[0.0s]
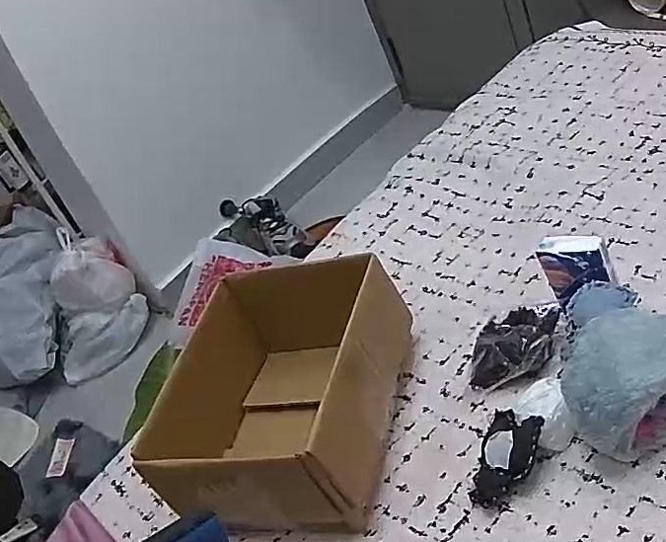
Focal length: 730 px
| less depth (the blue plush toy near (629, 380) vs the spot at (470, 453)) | The blue plush toy near (629, 380). |
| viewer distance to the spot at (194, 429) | 0.567 m. |
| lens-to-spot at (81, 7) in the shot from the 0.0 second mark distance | 1.424 m. |
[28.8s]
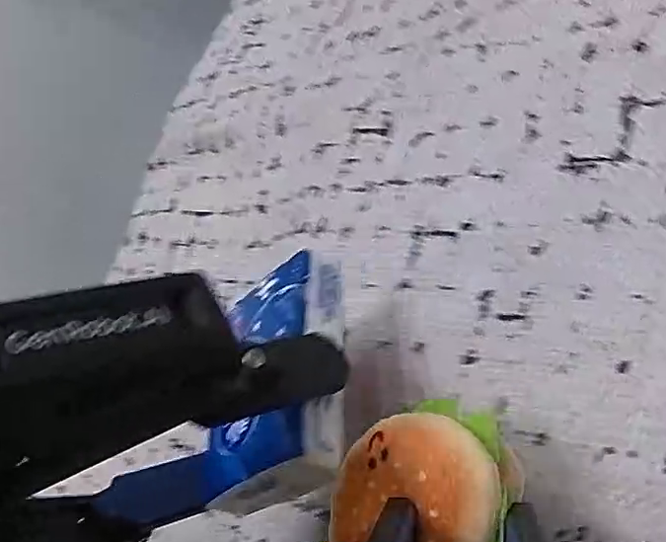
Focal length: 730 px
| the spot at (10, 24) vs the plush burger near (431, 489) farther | The spot at (10, 24). |
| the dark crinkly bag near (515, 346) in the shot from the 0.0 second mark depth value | 0.521 m. |
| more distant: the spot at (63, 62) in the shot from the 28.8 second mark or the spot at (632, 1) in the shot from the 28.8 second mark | The spot at (63, 62) in the shot from the 28.8 second mark. |
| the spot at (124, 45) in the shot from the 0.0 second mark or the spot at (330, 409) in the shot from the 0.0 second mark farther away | The spot at (124, 45) in the shot from the 0.0 second mark. |
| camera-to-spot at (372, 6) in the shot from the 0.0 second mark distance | 1.926 m. |
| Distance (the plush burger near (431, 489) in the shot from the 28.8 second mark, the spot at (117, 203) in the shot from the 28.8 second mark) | 1.409 m. |
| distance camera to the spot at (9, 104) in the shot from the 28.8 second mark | 1.304 m. |
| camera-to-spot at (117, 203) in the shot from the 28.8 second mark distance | 1.453 m. |
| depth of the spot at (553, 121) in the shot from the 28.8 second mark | 0.232 m. |
